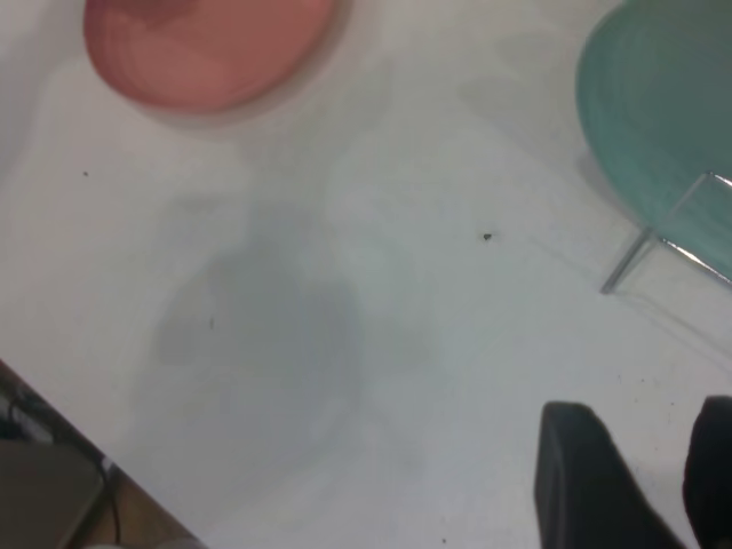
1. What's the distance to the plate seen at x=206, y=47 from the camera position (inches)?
20.2 inches
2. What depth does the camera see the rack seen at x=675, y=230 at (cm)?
38.0 centimeters
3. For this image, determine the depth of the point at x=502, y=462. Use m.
0.380 meters
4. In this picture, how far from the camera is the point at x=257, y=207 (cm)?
46.6 centimeters
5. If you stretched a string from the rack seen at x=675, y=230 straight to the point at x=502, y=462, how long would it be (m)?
0.157 meters
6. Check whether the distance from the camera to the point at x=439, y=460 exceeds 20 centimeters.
yes
